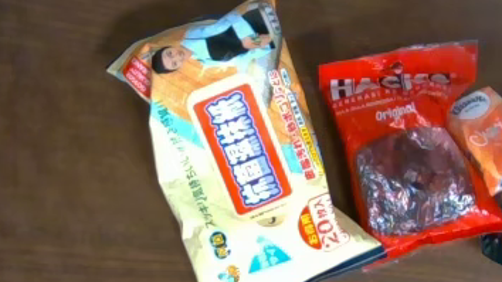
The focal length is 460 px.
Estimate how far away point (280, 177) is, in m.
0.328
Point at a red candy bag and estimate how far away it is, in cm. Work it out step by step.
Position in the image: (393, 89)
Endpoints: (396, 51), (435, 243)
Size in the image = sqrt((435 - 396)**2 + (243 - 51)**2) = 196 px
Real size ~ 14.2 cm
Distance = focal length * real size / size in the image = 460 * 14.2 / 196 = 33.3 cm
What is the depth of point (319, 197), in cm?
32.8
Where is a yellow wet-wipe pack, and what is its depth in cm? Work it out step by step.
Position in the image: (271, 238)
Endpoints: (166, 195), (313, 137)
Size in the image = sqrt((313 - 166)**2 + (195 - 137)**2) = 158 px
Real size ~ 11.2 cm
Distance = focal length * real size / size in the image = 460 * 11.2 / 158 = 32.6 cm
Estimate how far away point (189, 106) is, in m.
0.317
